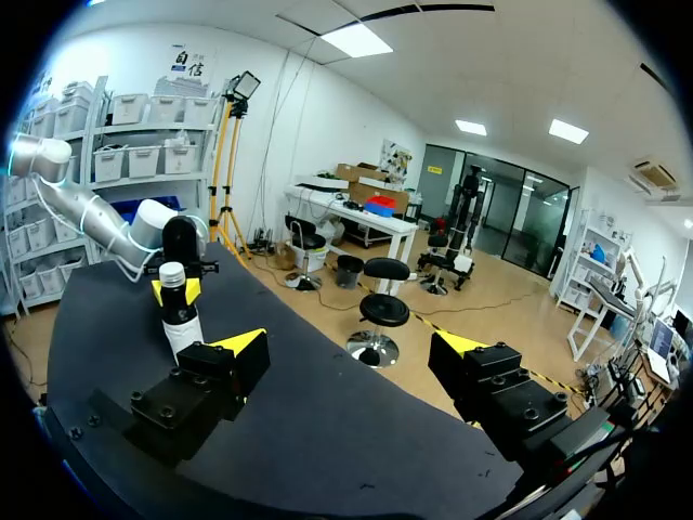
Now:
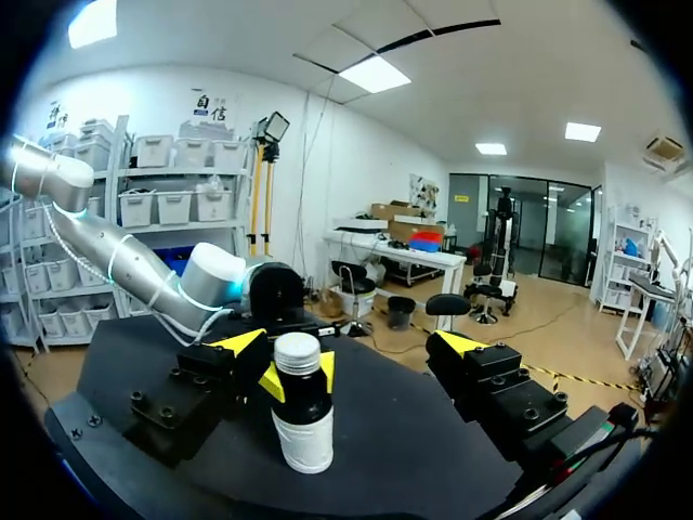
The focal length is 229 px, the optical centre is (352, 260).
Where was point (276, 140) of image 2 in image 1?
[245, 97]
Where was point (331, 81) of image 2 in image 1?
[312, 43]
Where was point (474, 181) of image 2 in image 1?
[450, 155]
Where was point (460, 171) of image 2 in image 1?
[437, 144]
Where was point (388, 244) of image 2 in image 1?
[343, 204]
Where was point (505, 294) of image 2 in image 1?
[458, 268]
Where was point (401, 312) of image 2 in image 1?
[348, 271]
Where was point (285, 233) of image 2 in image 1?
[247, 186]
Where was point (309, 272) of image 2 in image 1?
[268, 225]
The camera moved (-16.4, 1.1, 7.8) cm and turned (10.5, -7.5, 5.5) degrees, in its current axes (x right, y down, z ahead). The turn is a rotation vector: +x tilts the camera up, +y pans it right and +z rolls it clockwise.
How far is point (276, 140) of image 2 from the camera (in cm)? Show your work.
Same point in image 1: (245, 97)
Lens distortion: too large to triangulate
Estimated depth ≈ 160.1 cm
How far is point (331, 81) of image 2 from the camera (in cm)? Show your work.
Same point in image 1: (312, 43)
Lens distortion: too large to triangulate
Estimated depth ≈ 200.8 cm
